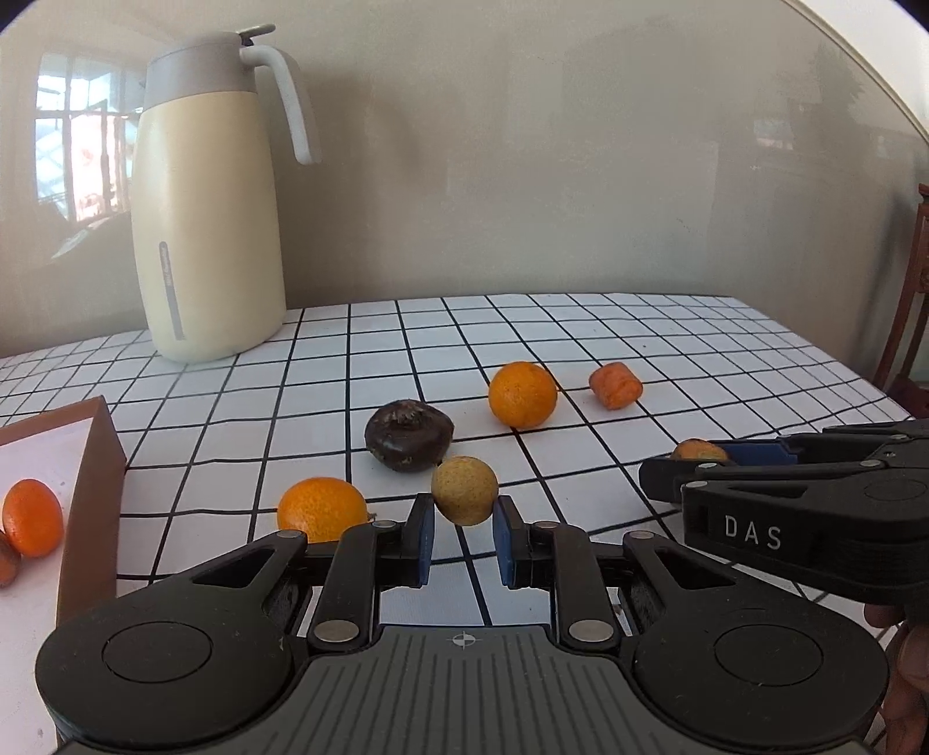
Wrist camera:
Q1. If the camera's view of one object were obstructed by the other after lining them up, which would be getting obstructed, the small orange at pixel x=524, y=391 or the small tan fruit at pixel x=465, y=486?
(A) the small orange
(B) the small tan fruit
A1. (A)

Q2. Would a depth camera at this viewpoint give the small orange at pixel x=524, y=391 a greater depth reading than the small tan fruit at pixel x=465, y=486?
(A) yes
(B) no
A2. (A)

